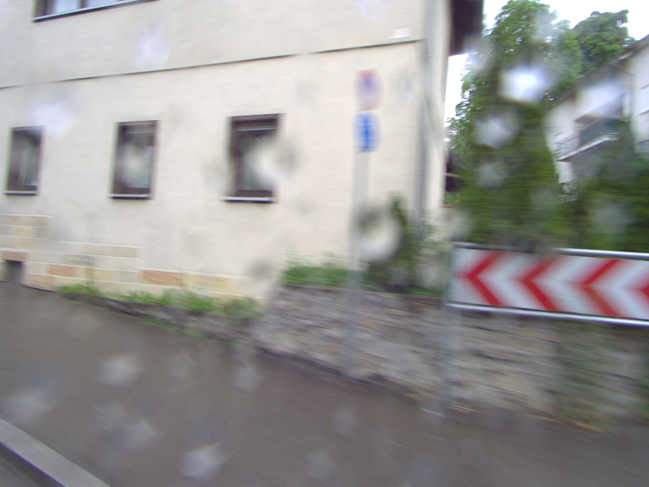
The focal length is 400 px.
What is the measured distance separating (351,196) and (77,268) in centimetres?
499

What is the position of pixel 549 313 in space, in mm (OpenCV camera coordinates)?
(2067, 622, 3617)

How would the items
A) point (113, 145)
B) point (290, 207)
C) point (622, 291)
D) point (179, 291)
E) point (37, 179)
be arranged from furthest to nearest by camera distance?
point (37, 179) > point (113, 145) > point (179, 291) > point (290, 207) > point (622, 291)

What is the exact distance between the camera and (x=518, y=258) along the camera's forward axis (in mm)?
3703

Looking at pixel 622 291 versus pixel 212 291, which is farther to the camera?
pixel 212 291

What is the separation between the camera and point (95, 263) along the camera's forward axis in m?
6.87

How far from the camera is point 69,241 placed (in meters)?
7.11

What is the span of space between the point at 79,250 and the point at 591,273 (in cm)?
749

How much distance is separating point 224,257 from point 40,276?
3806 mm

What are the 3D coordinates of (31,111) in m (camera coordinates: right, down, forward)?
(-5.50, -2.37, 7.67)

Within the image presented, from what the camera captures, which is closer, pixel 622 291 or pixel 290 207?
pixel 622 291

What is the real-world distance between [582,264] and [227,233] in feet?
14.8

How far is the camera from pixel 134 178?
23.2 ft

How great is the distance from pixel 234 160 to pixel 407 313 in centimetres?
361

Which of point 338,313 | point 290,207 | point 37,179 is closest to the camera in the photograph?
point 338,313

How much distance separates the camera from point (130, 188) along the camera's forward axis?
7.11 meters

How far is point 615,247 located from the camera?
6234mm

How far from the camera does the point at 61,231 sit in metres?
7.19

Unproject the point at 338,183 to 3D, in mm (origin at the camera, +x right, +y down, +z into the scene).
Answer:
(191, -791, 5498)

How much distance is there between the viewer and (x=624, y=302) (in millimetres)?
3508

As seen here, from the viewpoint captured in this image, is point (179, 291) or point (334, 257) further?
point (179, 291)

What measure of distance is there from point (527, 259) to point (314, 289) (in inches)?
90.6

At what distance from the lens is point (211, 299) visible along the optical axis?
6.00 metres
